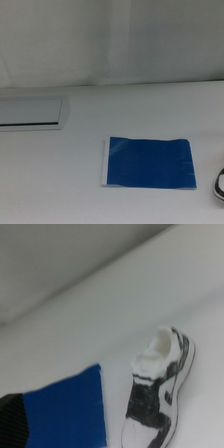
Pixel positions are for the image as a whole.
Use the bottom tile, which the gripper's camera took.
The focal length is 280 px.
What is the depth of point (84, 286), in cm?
55.4
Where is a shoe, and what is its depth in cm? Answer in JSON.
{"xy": [157, 389], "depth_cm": 30.3}
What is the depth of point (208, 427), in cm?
31.0
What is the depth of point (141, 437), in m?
0.30
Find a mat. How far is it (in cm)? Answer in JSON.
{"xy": [69, 407], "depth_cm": 42.1}
